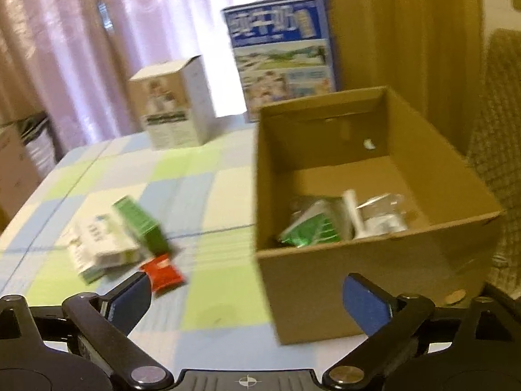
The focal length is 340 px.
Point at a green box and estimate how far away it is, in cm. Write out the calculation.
Position in the image: (140, 223)
Opposite edges: (134, 237), (157, 220)
Apparent size = √((157 - 134)² + (237 - 220)²) = 29 px
Actual size ≈ 4.0 cm
Distance = focal length · actual size / apparent size = 340 · 4.0 / 29 = 46.9 cm
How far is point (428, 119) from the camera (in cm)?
86.8
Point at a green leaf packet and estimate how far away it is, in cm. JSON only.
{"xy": [312, 232], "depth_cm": 34.7}
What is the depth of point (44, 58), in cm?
146.9
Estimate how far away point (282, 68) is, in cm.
67.8
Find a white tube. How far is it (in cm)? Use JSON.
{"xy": [352, 214], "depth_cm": 40.8}
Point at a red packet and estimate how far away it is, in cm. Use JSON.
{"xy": [162, 272], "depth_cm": 42.2}
